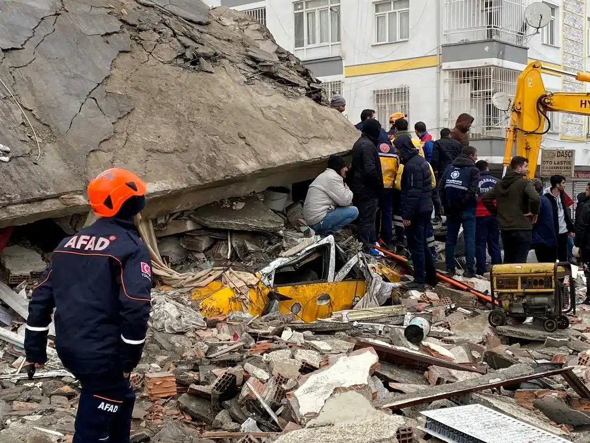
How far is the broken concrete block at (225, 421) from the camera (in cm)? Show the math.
Edge pixels: (212, 424), (239, 424)
True size ≈ 19.8 cm
Size in the image = 239 − 212 = 27 px
Focal length ≈ 680 px
Depth = focal length × true size ÷ size in the image = 680 × 19.8 ÷ 27 = 498.7 cm
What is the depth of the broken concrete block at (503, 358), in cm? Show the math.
Edge pixels: (483, 357), (519, 362)
True size ≈ 33.6 cm
Size in the image = √((519 − 483)² + (362 − 357)²) = 36 px
Depth = focal length × true size ÷ size in the image = 680 × 33.6 ÷ 36 = 634.7 cm
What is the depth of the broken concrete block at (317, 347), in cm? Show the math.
Edge pixels: (307, 341), (330, 352)
True size ≈ 23.4 cm
Size in the image = √((330 − 307)² + (352 − 341)²) = 25 px
Depth = focal length × true size ÷ size in the image = 680 × 23.4 ÷ 25 = 636.5 cm
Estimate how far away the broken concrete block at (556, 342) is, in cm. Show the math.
Edge pixels: (544, 341), (568, 342)
True size ≈ 25.5 cm
Size in the image = √((568 − 544)² + (342 − 341)²) = 24 px
Depth = focal length × true size ÷ size in the image = 680 × 25.5 ÷ 24 = 722.5 cm
